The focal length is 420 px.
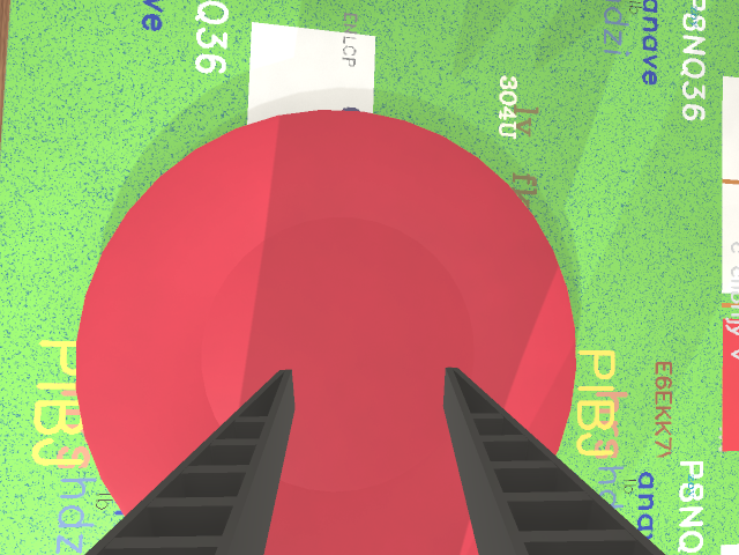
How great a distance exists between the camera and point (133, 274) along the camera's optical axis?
0.217m

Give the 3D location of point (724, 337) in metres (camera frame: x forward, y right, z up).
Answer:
(0.277, 0.233, -0.039)

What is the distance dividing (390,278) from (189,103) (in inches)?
5.90

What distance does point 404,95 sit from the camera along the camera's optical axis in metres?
0.254

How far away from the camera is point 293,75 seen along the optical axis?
0.806 ft

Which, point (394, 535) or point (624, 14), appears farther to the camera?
point (624, 14)

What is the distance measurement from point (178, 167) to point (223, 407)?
0.130 m

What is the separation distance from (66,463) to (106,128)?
18.0 cm

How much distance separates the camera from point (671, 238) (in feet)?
0.901

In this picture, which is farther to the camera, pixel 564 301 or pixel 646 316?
pixel 646 316

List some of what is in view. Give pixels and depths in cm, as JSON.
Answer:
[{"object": "plate", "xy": [331, 300], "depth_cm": 24.0}]

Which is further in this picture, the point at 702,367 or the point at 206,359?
the point at 702,367

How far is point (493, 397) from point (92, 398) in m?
0.213

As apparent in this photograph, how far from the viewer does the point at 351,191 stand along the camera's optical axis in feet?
0.786

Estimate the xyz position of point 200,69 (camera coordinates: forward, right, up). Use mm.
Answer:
(239, -95, 117)

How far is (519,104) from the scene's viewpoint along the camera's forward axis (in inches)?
10.38

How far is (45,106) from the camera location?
0.746ft

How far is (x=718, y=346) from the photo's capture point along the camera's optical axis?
10.89 inches
